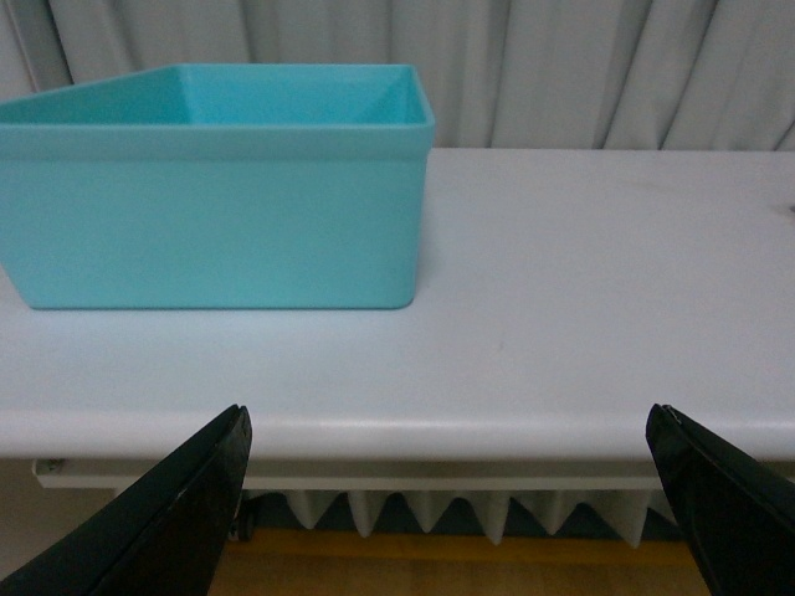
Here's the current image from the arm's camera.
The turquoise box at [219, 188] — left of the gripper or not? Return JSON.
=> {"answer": true}
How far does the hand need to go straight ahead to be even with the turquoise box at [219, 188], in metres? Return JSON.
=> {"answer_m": 0.185}
